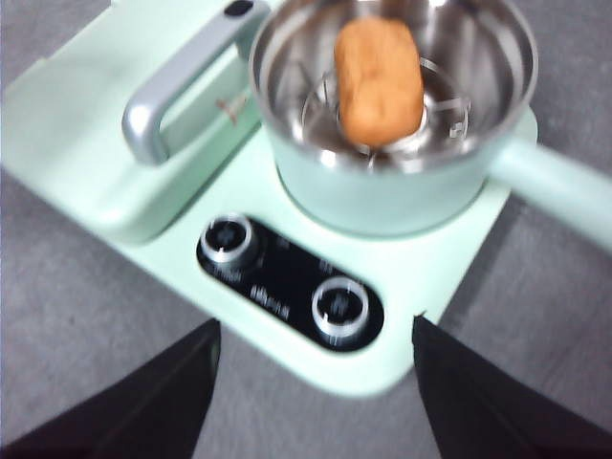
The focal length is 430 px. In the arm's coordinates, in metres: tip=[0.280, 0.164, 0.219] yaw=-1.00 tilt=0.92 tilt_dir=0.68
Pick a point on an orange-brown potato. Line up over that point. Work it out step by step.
Orange-brown potato: at (375, 53)
Spot straight below the gripper: (354, 421)
Gap right in the image ≈ 0.027 m
Gap up in the image ≈ 0.176 m
Image right, in the arm's axes = (cos(yaw), sin(yaw)) = (cos(-1.00), sin(-1.00)) = (0.540, -0.841)
Image up, in the arm's axes = (-sin(yaw), cos(yaw)) = (0.841, 0.540)
Move = gap right × image right + gap up × image up = 0.027 × (0.540, -0.841) + 0.176 × (0.841, 0.540) = (0.163, 0.072) m
New position = tip + move = (0.280, 0.164) + (0.163, 0.072) = (0.443, 0.236) m
Distance to move = √(0.163² + 0.072²) = 0.178 m
Lined up to begin with (within 0.02 m)? 0.178 ≥ 0.02, so no
